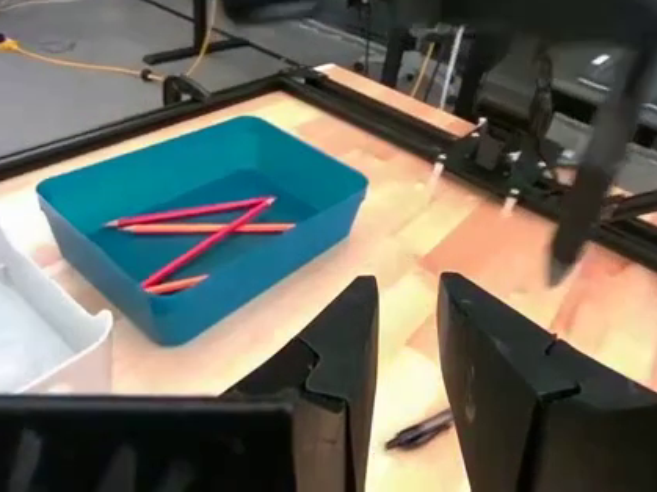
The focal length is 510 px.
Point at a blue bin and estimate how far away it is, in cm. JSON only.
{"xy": [235, 162], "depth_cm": 60.4}
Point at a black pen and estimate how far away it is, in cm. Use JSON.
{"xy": [421, 431], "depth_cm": 37.0}
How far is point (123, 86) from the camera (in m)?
2.650
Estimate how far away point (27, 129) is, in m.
2.173
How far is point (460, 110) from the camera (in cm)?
104.3
